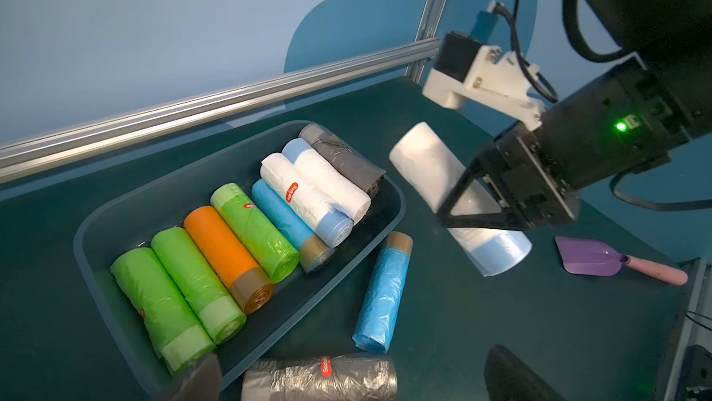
### If a robot asked for the rightmost of the orange roll located at 245,279 and the blue roll located at 376,323 picked the orange roll located at 245,279, did it make a mistake?
Yes.

### Would pulling the orange roll located at 245,279 to the left bring it closer to the centre of the photo?
No.

